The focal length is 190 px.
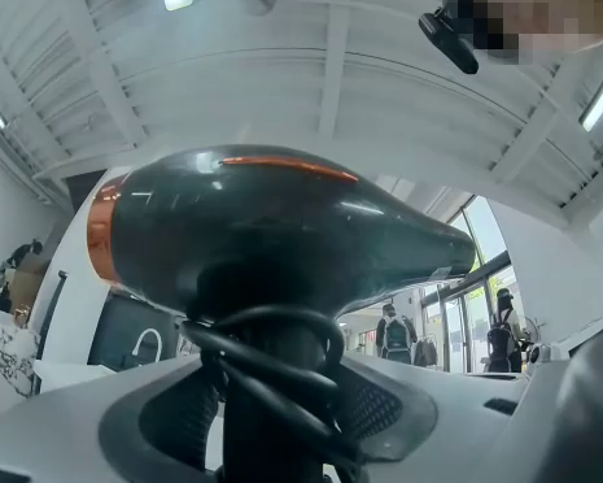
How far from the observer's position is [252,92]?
4.433ft

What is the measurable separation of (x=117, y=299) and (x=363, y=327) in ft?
24.018

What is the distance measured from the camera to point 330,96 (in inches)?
48.37

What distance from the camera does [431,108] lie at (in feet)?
4.267

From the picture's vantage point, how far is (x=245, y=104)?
1.435 metres

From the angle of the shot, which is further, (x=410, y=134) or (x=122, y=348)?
(x=410, y=134)

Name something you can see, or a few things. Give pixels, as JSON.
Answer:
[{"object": "cord-wrapped handle", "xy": [274, 458]}]

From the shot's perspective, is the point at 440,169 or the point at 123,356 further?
the point at 440,169

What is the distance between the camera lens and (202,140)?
1.520 metres

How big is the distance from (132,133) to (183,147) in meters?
0.659

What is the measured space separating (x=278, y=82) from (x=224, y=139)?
647 millimetres

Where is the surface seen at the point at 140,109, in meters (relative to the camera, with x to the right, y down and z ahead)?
(-1.510, -1.335, 1.345)

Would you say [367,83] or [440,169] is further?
[440,169]

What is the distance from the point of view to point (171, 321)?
1.158 m

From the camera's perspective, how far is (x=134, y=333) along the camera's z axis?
0.943 m

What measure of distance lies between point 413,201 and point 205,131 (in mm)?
5931

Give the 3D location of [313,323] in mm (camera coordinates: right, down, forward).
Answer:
(7, 43, 96)

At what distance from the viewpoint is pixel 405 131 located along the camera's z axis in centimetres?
150.1
